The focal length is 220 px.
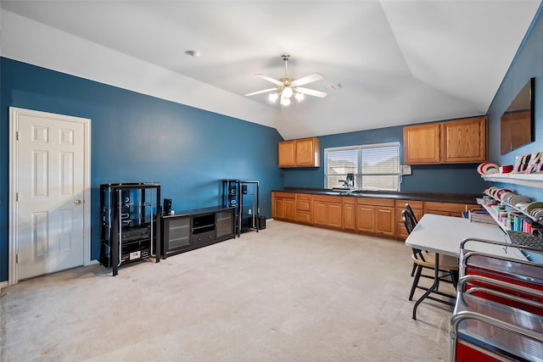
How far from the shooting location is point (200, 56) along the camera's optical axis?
3217 mm

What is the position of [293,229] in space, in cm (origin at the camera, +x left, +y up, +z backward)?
(-55, -117, -543)

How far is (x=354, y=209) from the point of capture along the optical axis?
4977mm

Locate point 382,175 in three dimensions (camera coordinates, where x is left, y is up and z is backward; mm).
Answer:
(-2610, 120, -5266)

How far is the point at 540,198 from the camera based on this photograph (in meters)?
1.68

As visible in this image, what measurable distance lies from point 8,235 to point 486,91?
6435 millimetres

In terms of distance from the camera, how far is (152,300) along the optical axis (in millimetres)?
2342

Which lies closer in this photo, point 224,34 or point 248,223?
point 224,34

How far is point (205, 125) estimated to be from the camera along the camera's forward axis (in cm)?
482

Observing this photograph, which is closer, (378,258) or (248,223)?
(378,258)

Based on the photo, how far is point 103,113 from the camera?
3.40 metres

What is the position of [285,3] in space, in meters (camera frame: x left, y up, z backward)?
(-0.14, 1.71, -2.16)

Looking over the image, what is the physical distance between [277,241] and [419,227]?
261 centimetres

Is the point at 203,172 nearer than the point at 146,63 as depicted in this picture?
No

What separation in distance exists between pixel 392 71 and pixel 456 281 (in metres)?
3.00

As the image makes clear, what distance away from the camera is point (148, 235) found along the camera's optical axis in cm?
339

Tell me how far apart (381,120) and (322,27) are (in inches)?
124

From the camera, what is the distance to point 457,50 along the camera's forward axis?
232 centimetres

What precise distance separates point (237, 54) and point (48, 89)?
8.29 feet

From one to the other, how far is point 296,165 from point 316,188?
855 mm

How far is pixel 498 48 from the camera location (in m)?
2.11

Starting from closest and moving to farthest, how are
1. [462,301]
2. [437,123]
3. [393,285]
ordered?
[462,301]
[393,285]
[437,123]

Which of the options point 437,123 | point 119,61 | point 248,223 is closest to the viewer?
point 119,61
